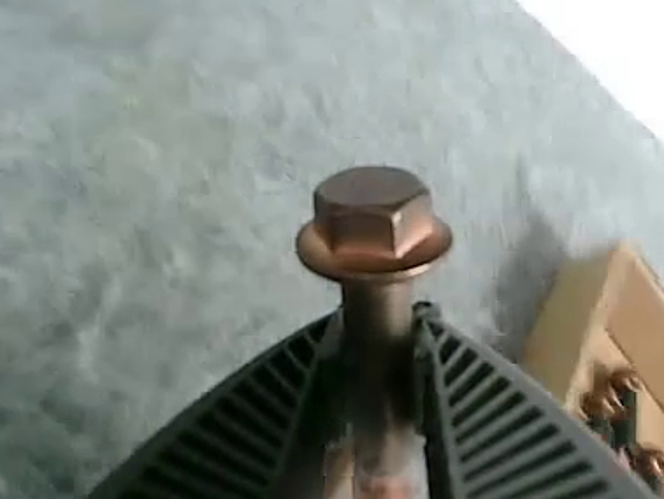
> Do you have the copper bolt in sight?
Yes.
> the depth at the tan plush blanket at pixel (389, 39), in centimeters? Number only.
Tan plush blanket not found.
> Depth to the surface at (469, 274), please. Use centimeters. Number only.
38.8
